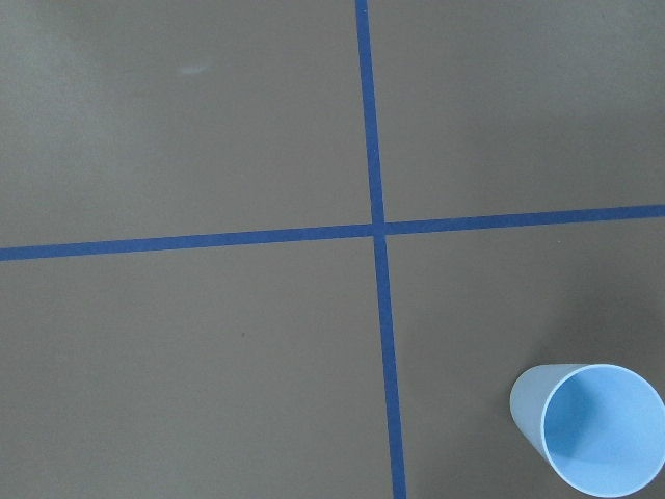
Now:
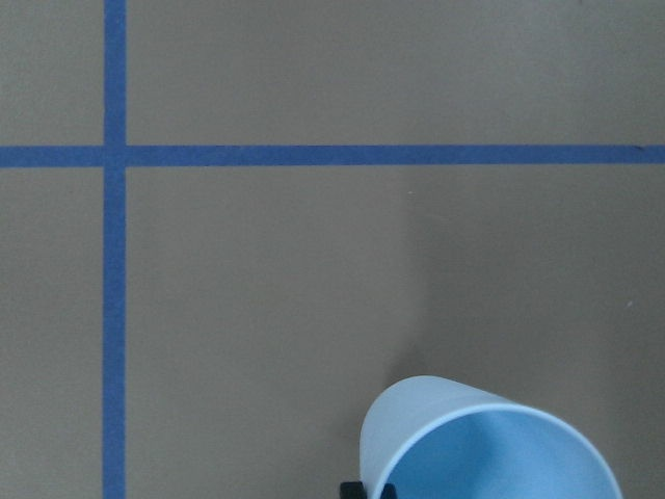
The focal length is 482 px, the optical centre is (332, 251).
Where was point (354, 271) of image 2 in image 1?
[527, 292]
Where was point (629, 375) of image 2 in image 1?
out of view
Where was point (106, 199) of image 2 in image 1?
[375, 254]
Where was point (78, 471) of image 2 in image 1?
[369, 417]
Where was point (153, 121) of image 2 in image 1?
[399, 206]
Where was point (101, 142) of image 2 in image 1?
[370, 221]
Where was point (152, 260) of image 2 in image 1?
[404, 289]
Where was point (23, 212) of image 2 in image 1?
[330, 264]
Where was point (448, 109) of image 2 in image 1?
[579, 186]
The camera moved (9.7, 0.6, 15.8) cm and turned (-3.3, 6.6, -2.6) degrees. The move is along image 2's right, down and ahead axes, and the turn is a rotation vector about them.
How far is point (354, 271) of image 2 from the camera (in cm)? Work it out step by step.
In image 1: (527, 292)
Lens distortion: small
With the camera's turn undone = (527, 292) rotated by (3.3, -6.6, 2.6) degrees = (463, 270)
Parallax in x = 463 − 354 = 109 px
Pixels from centre = 463 − 332 = 131 px
Depth = (focal length × move right − pixels from centre × move ahead) ÷ parallax = (482 × 9.7 − 131 × 15.8) ÷ 109 = (4675.4 − 2069.8) ÷ 109 = 2605.6 ÷ 109 = 23.9 cm
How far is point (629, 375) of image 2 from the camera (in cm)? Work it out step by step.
In image 1: out of view, so can't triangulate
Depth ≈ 25.4 cm
